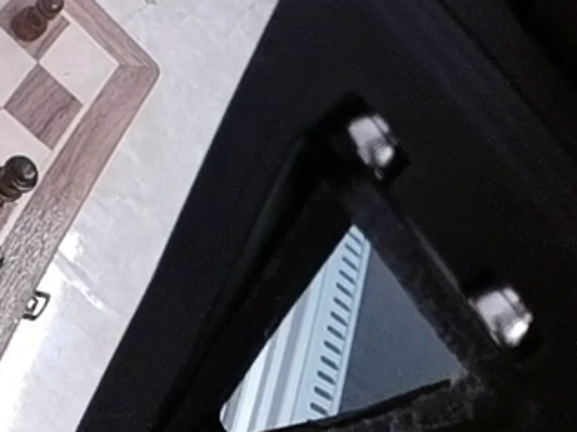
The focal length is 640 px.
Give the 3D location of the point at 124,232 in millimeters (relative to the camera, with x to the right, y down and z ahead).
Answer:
(-83, 8, 320)

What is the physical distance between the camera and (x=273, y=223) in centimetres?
6.2

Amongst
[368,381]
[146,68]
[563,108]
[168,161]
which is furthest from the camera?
[368,381]

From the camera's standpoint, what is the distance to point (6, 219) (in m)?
0.246

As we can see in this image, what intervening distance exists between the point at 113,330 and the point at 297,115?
26.8 cm

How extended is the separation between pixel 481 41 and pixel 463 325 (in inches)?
0.97

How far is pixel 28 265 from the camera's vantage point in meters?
0.250

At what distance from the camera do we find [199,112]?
0.380 metres

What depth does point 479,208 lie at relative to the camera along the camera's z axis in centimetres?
5.0

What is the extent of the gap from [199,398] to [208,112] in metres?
0.326

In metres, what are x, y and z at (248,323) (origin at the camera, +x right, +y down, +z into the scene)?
(-0.004, 0.012, 0.071)

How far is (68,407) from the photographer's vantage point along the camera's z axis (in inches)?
10.69

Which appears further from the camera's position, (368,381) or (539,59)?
(368,381)

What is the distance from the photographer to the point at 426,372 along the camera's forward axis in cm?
48.9

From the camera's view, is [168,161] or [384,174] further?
[168,161]

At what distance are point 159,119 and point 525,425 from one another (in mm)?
325

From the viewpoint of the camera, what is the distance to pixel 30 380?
26.1 centimetres

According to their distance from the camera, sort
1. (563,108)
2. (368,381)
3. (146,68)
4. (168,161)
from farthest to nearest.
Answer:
(368,381)
(168,161)
(146,68)
(563,108)

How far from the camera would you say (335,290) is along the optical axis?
1.412ft

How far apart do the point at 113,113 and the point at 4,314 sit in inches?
4.42

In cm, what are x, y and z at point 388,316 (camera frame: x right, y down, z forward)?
(7.4, 7.4, 46.8)

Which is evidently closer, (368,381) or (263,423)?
(263,423)

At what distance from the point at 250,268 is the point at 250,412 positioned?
0.304 meters
